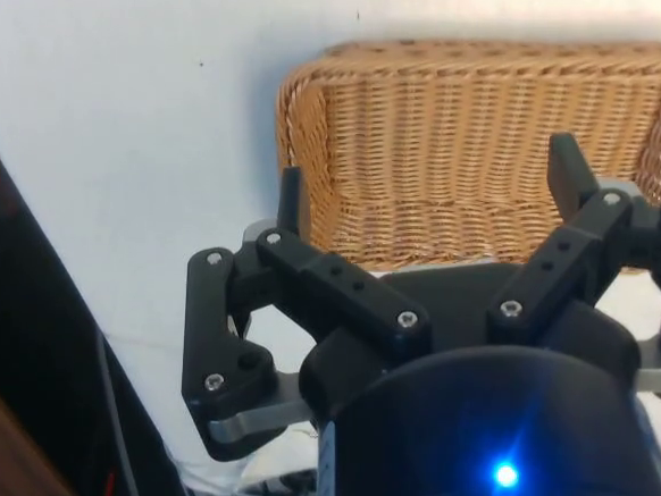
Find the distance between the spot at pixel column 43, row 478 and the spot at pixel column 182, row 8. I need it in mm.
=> 795 mm.
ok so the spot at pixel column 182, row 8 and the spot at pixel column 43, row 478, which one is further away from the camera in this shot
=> The spot at pixel column 43, row 478.
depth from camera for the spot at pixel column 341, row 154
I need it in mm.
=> 521 mm.
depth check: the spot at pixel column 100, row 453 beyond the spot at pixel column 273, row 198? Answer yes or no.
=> Yes.
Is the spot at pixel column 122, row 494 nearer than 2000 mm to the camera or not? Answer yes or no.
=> Yes.
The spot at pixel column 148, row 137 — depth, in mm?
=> 532 mm.
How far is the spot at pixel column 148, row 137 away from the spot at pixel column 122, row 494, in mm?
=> 810 mm.
